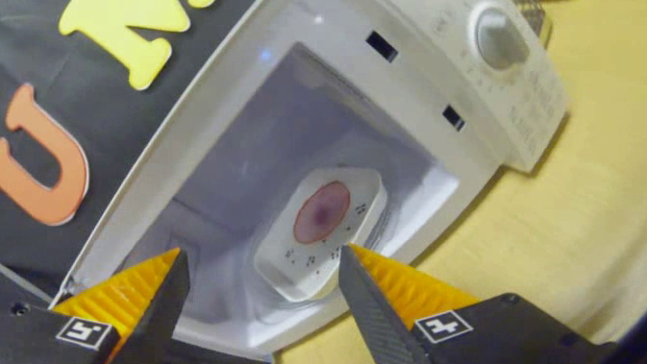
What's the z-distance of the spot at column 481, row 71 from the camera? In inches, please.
Roughly 6.3 inches
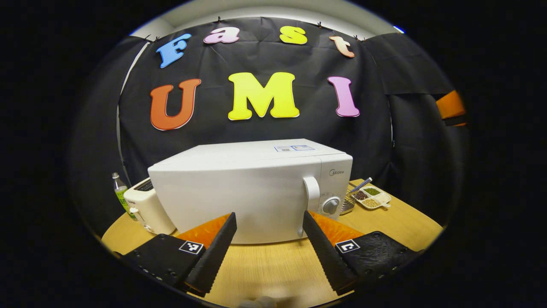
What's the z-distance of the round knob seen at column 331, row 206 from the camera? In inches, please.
Roughly 9.9 inches
